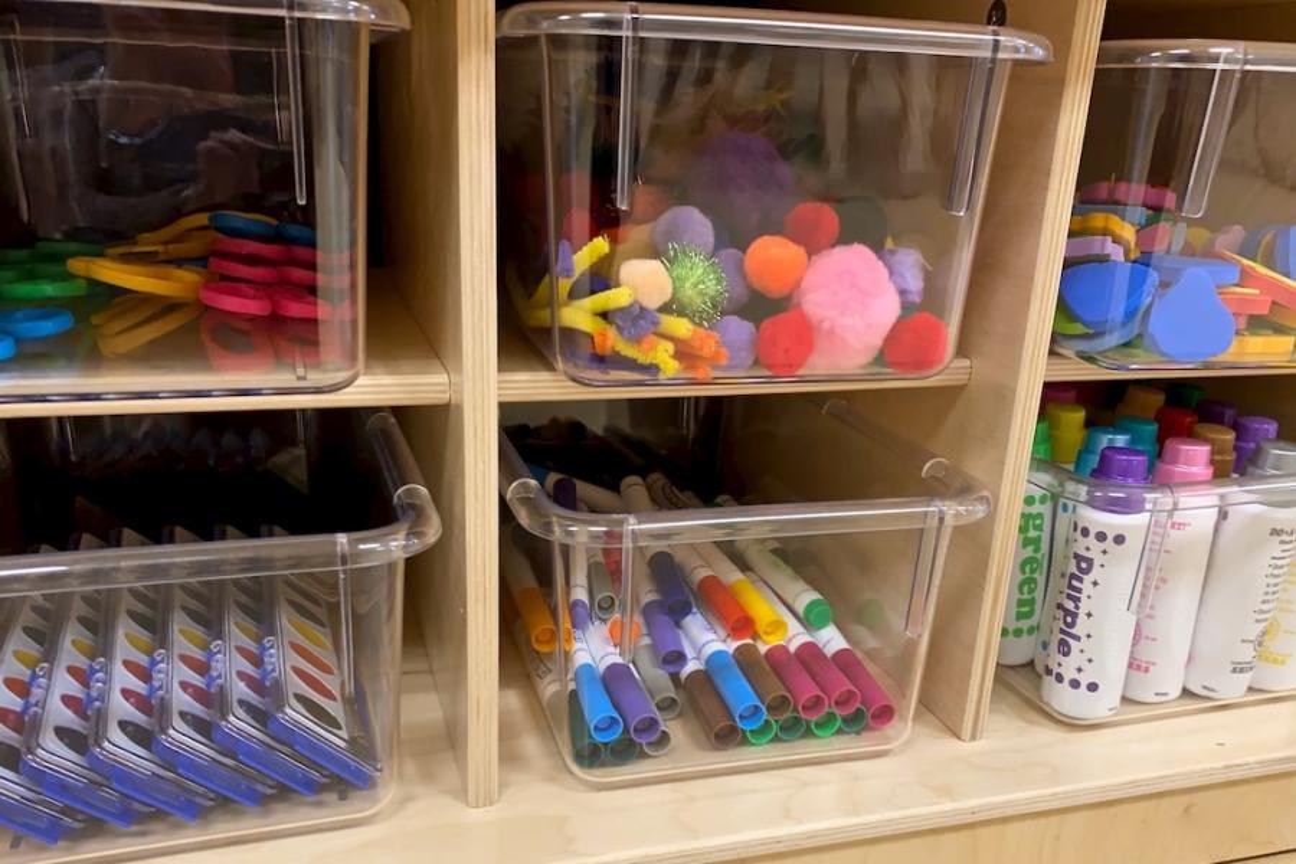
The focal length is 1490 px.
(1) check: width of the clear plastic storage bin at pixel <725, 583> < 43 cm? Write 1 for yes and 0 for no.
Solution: 1
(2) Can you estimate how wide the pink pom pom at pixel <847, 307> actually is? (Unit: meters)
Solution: 0.052 m
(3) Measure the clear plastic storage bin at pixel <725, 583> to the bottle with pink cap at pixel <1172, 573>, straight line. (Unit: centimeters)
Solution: 21.1 cm
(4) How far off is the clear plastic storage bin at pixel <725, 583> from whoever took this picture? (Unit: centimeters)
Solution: 72.0 cm
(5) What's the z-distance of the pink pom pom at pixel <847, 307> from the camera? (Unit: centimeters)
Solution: 62.0 cm
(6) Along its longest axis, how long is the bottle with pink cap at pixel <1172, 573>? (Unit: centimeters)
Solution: 12.4 cm
